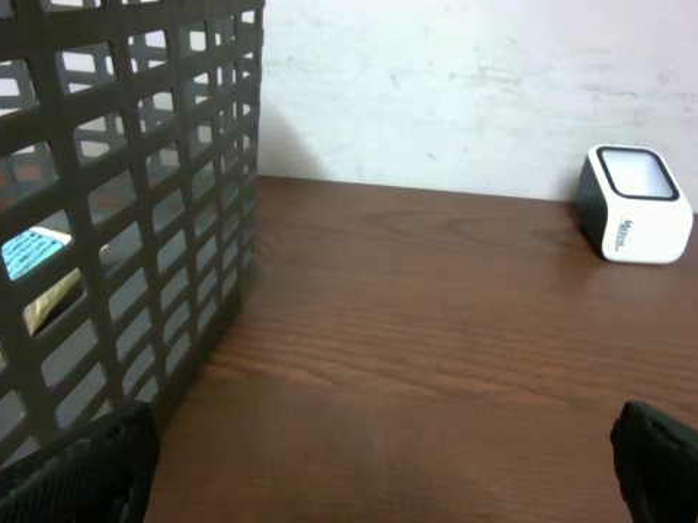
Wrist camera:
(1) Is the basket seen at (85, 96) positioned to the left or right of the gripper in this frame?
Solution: Left!
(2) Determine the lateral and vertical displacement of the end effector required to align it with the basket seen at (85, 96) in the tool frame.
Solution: It's 9.2 cm to the left and 5.4 cm up in the gripper's frame.
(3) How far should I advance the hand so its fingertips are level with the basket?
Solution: Something like 8.3 cm.
